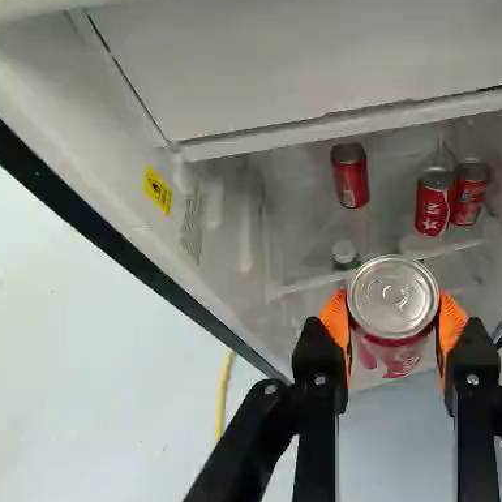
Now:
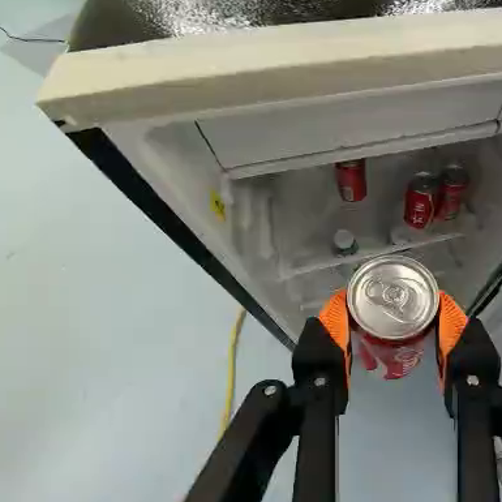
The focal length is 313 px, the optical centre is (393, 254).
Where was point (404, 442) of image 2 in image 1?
[424, 500]
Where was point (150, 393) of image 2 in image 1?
[128, 438]
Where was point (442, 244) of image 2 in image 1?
[459, 255]
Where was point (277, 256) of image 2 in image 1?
[261, 271]
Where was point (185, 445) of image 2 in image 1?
out of view
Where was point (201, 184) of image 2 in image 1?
[127, 156]
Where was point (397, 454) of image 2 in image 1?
out of view
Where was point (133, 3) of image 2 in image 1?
out of view
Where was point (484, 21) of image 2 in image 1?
out of view
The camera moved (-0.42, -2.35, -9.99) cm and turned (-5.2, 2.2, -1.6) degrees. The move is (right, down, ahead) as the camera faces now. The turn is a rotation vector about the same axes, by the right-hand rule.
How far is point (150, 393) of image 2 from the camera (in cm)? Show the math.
Same point in image 1: (128, 438)
Lens distortion: too large to triangulate
Depth by eye ≈ 79.2 cm
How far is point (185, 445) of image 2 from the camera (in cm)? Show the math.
Same point in image 1: out of view, so can't triangulate
Depth by eye ≈ 74.2 cm
